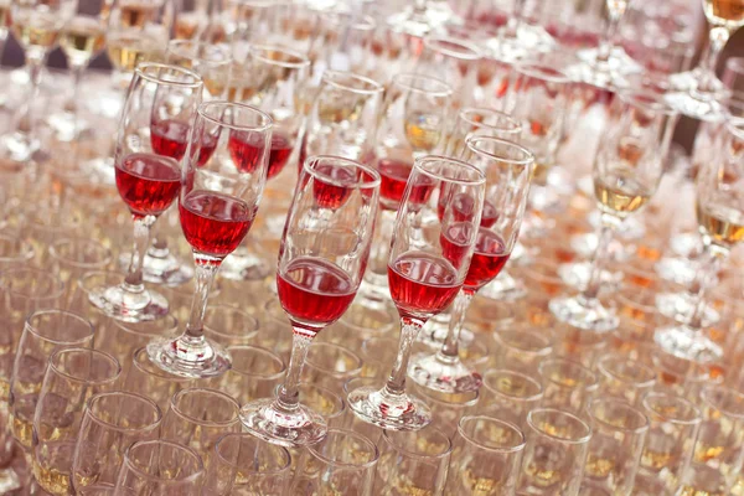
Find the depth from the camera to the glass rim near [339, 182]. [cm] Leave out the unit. 108.3
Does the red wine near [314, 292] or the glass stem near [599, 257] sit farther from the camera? glass stem
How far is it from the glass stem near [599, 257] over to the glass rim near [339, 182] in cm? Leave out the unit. 47.7
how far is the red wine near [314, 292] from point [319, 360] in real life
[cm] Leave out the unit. 15.1
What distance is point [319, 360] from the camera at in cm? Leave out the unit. 124.5
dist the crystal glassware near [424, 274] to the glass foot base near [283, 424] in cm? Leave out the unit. 13.1
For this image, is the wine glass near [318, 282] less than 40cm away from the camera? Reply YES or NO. NO
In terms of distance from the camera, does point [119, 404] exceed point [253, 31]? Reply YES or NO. NO
